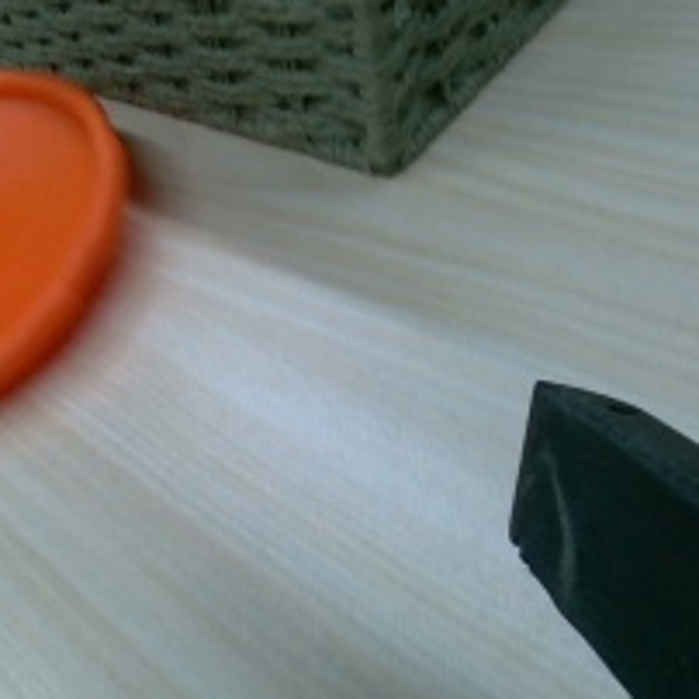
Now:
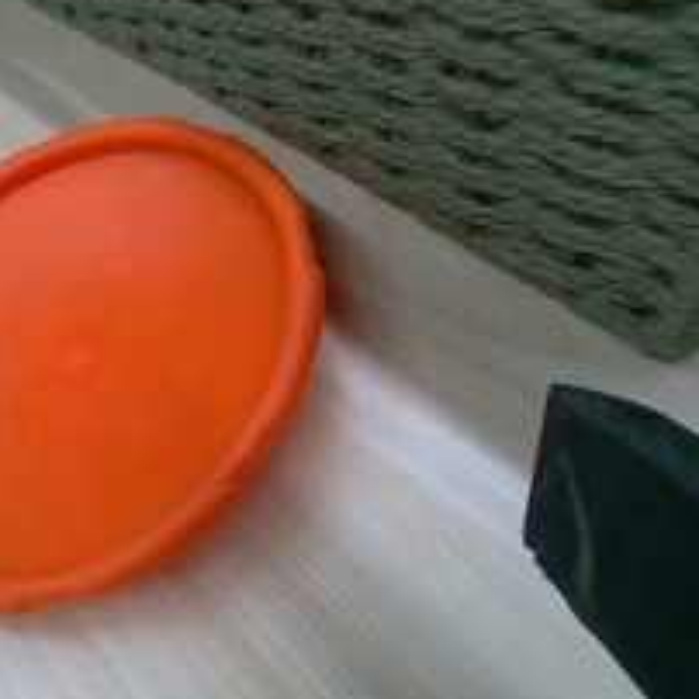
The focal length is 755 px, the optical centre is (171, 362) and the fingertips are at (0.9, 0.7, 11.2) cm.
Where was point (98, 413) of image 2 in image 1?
out of view
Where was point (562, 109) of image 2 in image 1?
out of view
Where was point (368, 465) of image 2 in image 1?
[169, 292]
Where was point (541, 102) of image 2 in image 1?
out of view
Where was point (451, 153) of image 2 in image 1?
[205, 46]
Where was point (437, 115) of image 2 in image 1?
[187, 16]
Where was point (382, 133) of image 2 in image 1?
[161, 51]
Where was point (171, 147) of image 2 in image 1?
out of view
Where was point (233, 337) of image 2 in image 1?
[53, 215]
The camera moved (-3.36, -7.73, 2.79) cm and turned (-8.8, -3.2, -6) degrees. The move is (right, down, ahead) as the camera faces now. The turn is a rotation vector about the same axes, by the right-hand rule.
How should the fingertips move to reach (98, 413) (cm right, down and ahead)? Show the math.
Same point in image 1: out of view, so can't triangulate
Depth by eye: about 20.6 cm
Right of the camera = (x - centre x) * depth / focal length = (98 - 171) * 20.6 / 755 = -2.0 cm
Down from the camera = (y - centre y) * depth / focal length = (413 - 362) * 20.6 / 755 = 1.4 cm
Offset = (right, down, depth) - fingertips = (-2.0, 1.4, 20.6) - (0.9, 0.7, 11.2) = (-2.9, 0.7, 9.4) cm
Between the fingers? no
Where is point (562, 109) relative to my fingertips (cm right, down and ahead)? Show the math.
Same point in image 1: out of view, so can't triangulate
Depth by eye: about 14.9 cm
Right of the camera = (x - centre x) * depth / focal length = (562 - 171) * 14.9 / 755 = 7.7 cm
Down from the camera = (y - centre y) * depth / focal length = (109 - 362) * 14.9 / 755 = -5.0 cm
Offset = (right, down, depth) - fingertips = (7.7, -5.0, 14.9) - (0.9, 0.7, 11.2) = (6.8, -5.7, 3.7) cm
Between the fingers? no
